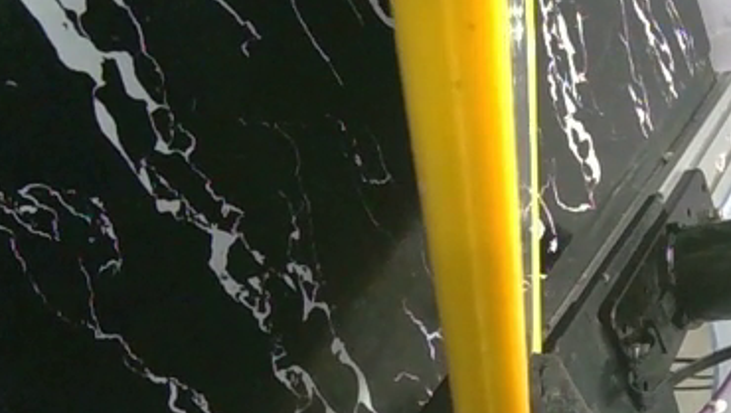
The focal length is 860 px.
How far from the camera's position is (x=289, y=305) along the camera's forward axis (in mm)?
284

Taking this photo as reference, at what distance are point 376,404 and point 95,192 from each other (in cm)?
12.3

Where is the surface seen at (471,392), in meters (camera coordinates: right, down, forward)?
(0.009, 0.015, 0.069)

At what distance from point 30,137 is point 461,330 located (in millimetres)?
191

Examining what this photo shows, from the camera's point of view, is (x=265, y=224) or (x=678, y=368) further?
(x=678, y=368)

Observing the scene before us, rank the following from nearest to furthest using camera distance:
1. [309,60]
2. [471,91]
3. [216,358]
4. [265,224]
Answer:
[471,91] < [216,358] < [265,224] < [309,60]

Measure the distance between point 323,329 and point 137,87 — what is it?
0.315ft

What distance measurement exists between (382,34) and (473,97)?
0.299 metres

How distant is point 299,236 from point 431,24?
24.6 centimetres

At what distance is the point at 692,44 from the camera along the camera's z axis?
2.080ft

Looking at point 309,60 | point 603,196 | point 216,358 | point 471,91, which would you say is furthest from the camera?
point 603,196

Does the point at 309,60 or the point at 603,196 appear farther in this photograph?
the point at 603,196

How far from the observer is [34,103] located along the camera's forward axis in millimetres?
233

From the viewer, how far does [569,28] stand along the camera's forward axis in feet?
1.553

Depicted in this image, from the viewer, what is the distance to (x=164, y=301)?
0.250m

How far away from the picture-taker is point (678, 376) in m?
0.505

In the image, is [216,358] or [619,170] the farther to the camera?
[619,170]

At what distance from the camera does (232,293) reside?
10.54 inches

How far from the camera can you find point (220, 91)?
0.912 ft

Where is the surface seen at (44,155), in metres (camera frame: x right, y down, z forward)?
(-0.079, -0.012, 0.232)

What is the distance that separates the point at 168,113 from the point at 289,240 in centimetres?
5.5

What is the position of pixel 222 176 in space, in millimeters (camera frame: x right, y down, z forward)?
(-42, -8, 273)

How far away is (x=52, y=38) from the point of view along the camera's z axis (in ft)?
0.789
